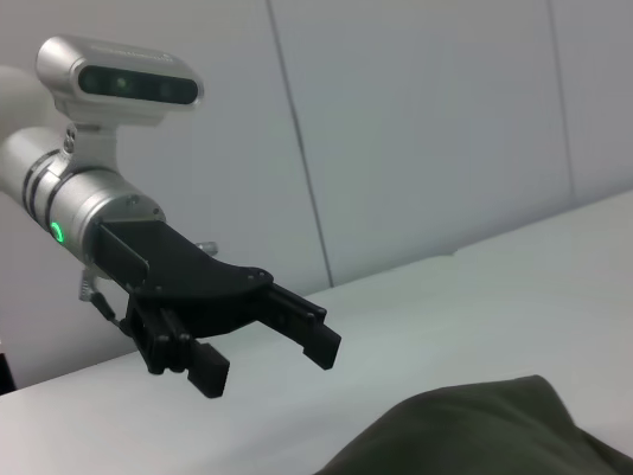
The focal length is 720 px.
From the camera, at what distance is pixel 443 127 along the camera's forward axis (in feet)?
3.13

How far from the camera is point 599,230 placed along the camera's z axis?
0.91 meters

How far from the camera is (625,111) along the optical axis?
1047mm

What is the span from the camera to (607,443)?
0.46 metres

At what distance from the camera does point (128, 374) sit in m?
0.77

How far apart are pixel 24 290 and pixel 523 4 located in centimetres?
72.2

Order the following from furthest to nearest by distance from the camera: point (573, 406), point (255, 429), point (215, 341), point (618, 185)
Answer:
point (618, 185) > point (215, 341) > point (255, 429) > point (573, 406)

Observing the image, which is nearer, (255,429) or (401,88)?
(255,429)

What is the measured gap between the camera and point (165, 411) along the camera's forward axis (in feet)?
2.15

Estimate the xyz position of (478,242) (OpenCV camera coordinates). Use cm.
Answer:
(22.5, 0.7, 100.1)

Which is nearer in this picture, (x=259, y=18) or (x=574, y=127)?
(x=259, y=18)

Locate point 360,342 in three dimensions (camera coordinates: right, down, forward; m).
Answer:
(0.044, 0.106, 0.716)

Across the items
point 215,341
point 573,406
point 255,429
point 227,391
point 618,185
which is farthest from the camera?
point 618,185

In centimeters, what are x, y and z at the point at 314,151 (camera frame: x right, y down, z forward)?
(-0.2, -10.9, 90.3)

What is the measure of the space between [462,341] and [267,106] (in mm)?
385

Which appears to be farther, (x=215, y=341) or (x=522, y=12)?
(x=522, y=12)

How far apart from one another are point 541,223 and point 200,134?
18.86 inches

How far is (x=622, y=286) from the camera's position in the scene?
71.2cm

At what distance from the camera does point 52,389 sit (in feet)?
2.54

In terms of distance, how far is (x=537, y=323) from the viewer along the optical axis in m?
0.67

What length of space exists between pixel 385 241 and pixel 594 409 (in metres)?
0.48

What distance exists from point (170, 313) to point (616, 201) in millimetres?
816

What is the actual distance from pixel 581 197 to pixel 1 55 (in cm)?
77.8
